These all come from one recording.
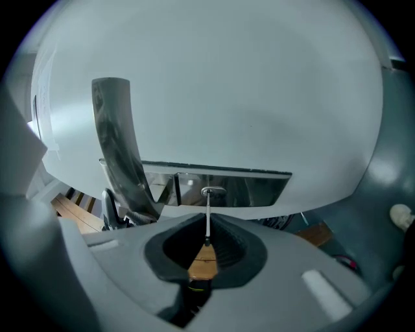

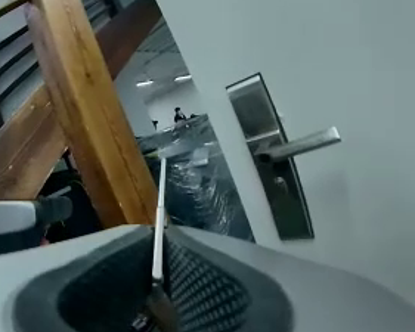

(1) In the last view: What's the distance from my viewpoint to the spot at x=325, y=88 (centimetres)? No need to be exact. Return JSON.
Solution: {"result_cm": 32}
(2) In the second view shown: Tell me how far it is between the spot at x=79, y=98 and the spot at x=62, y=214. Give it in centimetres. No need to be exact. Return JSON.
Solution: {"result_cm": 40}
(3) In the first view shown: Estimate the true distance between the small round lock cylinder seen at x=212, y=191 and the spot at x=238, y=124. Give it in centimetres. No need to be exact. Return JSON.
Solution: {"result_cm": 10}
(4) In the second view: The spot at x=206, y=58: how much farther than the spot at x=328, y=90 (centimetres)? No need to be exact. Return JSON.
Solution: {"result_cm": 6}
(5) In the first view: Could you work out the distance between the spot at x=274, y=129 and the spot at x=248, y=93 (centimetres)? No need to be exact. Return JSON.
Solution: {"result_cm": 6}
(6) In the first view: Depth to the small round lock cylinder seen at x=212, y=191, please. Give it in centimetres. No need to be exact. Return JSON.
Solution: {"result_cm": 14}
